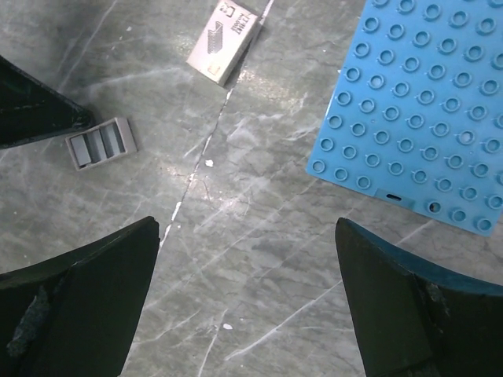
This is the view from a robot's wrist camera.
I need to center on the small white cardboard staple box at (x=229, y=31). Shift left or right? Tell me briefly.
Left, no doubt.

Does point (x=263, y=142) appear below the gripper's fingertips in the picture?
No.

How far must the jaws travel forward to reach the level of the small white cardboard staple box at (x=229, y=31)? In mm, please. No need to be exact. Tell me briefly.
Something like 143 millimetres.

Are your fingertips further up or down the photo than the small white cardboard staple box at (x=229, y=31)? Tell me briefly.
The fingertips are further down in the photo.

